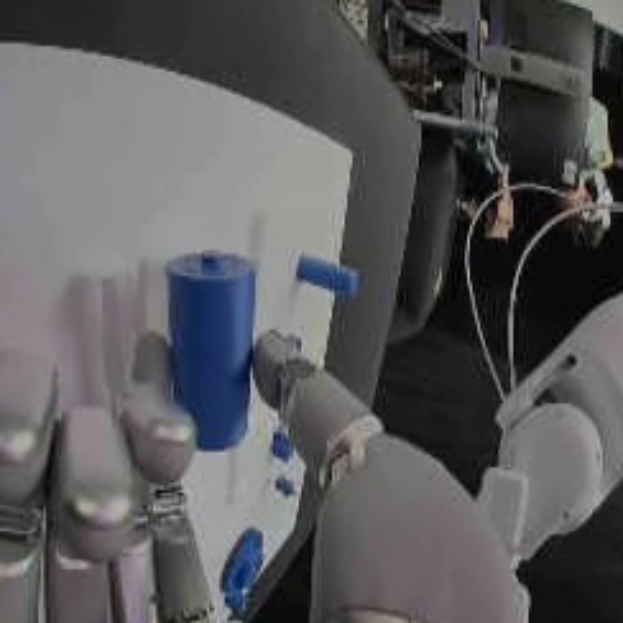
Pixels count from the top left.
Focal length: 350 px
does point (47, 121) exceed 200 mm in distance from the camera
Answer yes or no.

No

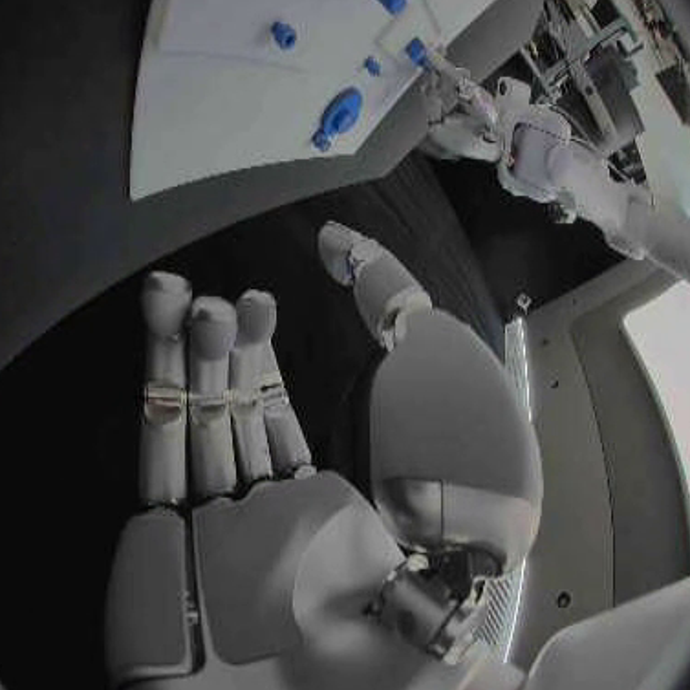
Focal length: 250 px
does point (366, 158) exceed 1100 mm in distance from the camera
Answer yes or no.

No

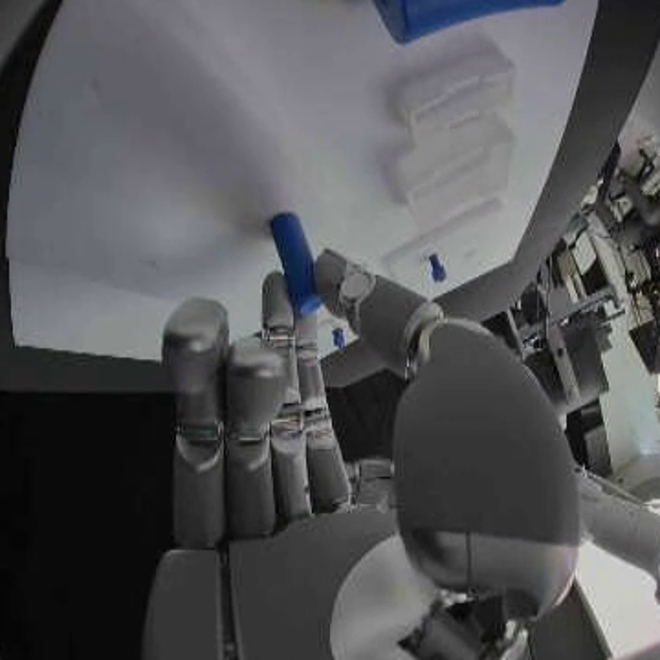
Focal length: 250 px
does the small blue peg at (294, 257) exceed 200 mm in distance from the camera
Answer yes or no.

No

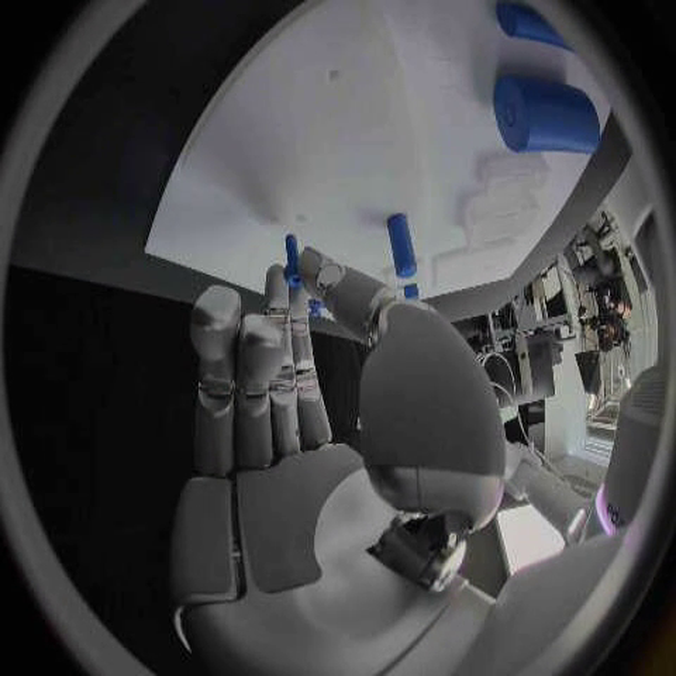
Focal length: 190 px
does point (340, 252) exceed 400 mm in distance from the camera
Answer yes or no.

No

